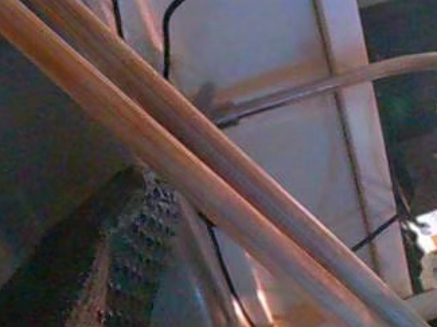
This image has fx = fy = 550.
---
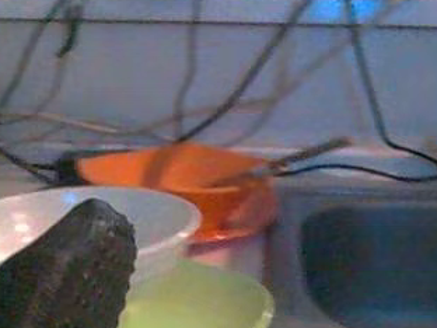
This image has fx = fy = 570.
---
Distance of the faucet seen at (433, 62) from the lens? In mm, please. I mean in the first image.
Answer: 477 millimetres
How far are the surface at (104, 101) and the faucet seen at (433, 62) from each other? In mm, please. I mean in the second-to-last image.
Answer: 441 millimetres
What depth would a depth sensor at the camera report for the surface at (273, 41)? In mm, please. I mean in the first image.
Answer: 526 millimetres
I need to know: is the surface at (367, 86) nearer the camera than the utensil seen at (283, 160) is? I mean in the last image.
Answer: nope
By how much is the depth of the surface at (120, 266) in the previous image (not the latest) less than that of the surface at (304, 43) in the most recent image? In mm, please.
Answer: 609 millimetres
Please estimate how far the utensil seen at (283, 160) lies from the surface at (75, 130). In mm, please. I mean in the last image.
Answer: 346 millimetres
